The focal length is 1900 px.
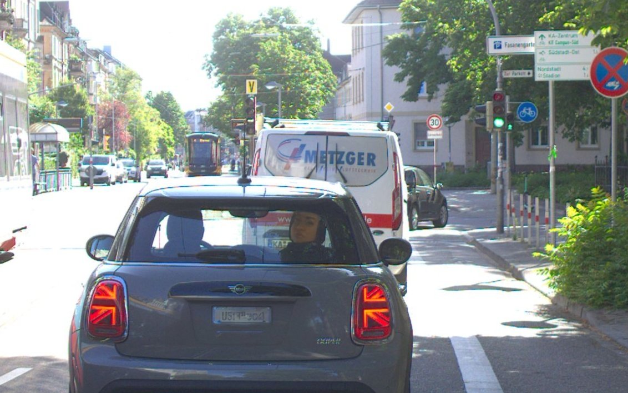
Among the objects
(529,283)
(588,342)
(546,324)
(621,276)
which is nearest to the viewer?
(588,342)

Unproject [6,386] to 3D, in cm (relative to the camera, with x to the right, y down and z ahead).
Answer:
(-209, 128, 1290)

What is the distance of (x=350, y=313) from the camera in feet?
29.4

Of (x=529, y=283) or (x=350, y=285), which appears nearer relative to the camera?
(x=350, y=285)

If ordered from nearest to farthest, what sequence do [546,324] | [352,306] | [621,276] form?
[352,306], [546,324], [621,276]

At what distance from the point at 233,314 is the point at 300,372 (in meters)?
0.42

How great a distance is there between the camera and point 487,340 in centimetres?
1700

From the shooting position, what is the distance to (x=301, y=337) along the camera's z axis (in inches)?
355

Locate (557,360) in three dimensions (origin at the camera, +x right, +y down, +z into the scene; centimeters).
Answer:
(199, 133, 1552)

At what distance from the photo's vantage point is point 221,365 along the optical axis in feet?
29.3

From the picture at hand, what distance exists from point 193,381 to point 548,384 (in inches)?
216

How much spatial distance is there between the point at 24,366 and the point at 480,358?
12.2 ft

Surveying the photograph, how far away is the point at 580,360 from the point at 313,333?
22.8 feet

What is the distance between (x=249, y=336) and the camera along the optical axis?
9.00 m

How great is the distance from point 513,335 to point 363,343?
9327mm

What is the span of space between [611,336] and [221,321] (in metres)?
9.91

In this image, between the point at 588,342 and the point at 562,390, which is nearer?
the point at 562,390

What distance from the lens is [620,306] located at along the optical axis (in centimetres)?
1998

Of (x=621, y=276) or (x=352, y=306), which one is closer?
(x=352, y=306)

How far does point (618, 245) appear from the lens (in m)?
21.1

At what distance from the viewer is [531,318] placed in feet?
64.8

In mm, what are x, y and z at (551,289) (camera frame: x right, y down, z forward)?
(3142, 1215, 25137)

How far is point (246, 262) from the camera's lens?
9.01 metres
